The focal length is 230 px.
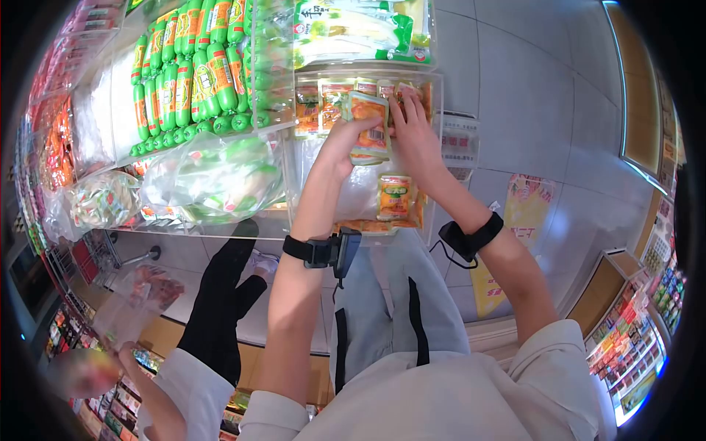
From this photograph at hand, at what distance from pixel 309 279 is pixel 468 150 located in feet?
3.089

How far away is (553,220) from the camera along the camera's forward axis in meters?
1.176

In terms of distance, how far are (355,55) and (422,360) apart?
51.4cm

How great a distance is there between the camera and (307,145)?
0.394m

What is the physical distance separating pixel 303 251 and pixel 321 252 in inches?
0.89

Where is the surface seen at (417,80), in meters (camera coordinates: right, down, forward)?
(0.124, -0.251, 0.331)

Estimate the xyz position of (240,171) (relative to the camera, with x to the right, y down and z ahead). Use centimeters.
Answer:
(-15.3, -7.2, 29.3)

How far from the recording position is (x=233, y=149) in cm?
28.0

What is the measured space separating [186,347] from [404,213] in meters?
0.774

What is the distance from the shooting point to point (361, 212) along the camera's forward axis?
45.7cm

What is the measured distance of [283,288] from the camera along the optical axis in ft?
0.864

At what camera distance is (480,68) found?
78.0cm

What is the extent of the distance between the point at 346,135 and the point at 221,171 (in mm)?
183

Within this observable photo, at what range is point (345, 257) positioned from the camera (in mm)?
311

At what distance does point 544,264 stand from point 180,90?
2257mm

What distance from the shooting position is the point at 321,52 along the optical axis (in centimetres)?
25.6

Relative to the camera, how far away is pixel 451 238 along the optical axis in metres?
0.310

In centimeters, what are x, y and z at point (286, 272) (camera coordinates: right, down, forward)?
(-7.5, 6.3, 26.9)
